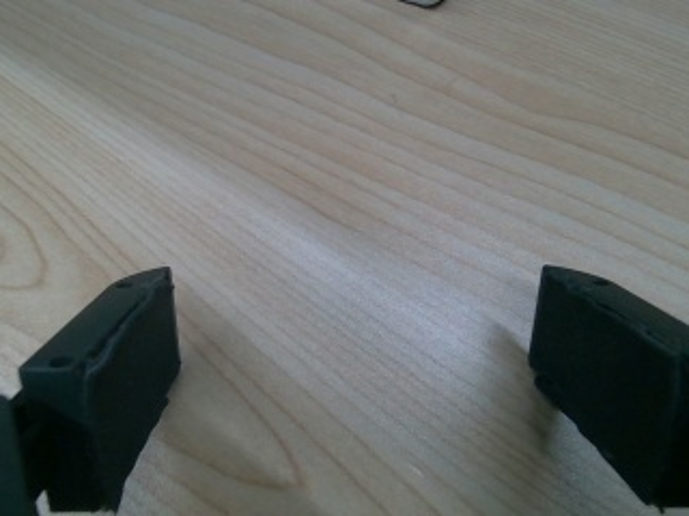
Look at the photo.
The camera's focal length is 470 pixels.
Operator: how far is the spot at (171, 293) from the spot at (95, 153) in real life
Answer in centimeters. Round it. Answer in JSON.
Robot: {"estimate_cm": 8}
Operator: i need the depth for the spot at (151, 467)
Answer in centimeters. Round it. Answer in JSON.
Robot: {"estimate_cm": 10}
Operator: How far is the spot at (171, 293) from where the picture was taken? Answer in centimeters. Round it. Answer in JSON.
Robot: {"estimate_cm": 9}
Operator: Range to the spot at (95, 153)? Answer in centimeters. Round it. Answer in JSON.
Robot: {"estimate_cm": 14}
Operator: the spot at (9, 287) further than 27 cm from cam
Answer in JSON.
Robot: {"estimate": false}
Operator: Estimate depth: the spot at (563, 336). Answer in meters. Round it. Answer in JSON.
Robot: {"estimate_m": 0.09}
